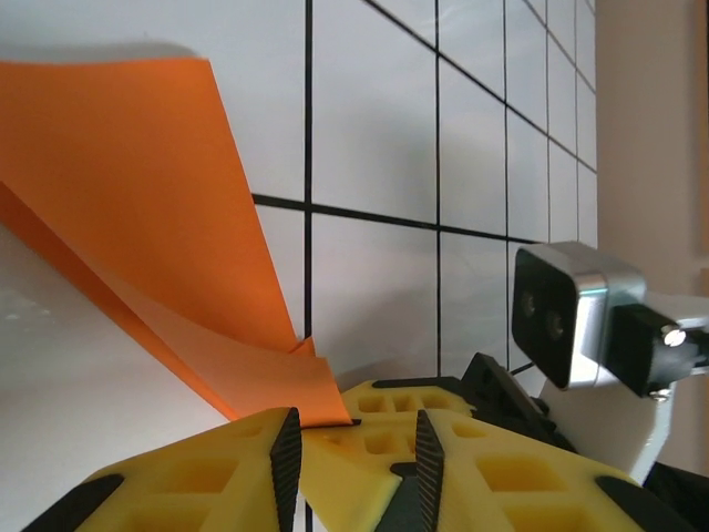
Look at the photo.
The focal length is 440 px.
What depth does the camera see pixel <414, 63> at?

23.0 cm.

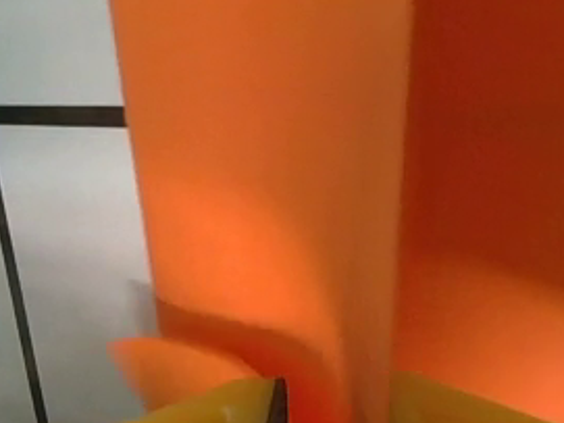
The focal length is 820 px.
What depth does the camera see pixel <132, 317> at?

16.3 cm.

